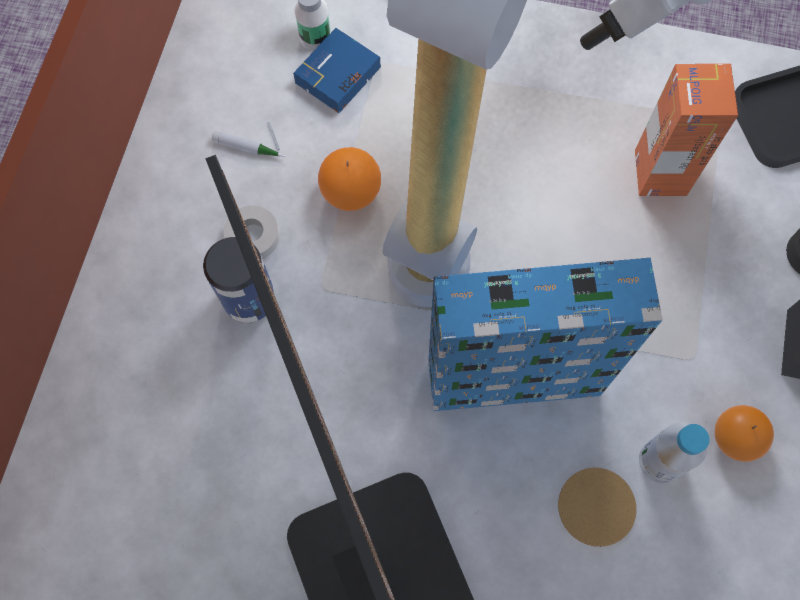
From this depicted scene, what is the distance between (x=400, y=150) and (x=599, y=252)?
290 mm

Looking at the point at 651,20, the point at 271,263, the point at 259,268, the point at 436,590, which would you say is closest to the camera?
the point at 259,268

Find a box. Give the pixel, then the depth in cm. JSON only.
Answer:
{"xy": [337, 70], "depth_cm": 124.2}

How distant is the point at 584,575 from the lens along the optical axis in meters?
1.055

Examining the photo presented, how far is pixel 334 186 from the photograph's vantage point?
1.146 m

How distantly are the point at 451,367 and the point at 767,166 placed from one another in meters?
0.567

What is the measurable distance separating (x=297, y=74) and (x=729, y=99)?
0.547 m

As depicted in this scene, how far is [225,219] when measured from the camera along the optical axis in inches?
47.38

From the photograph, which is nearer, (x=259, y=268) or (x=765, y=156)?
(x=259, y=268)

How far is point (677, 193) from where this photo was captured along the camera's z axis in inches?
47.19

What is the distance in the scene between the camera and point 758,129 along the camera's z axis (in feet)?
4.048

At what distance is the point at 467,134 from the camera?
33.22 inches

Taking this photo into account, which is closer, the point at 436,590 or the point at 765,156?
the point at 436,590

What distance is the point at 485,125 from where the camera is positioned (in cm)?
124.3

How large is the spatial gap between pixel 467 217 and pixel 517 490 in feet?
1.144

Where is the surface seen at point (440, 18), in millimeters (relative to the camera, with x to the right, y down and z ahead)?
(30, -206, 686)

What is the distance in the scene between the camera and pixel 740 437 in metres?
1.048

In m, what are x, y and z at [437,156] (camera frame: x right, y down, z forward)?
(0.035, -0.132, 0.866)
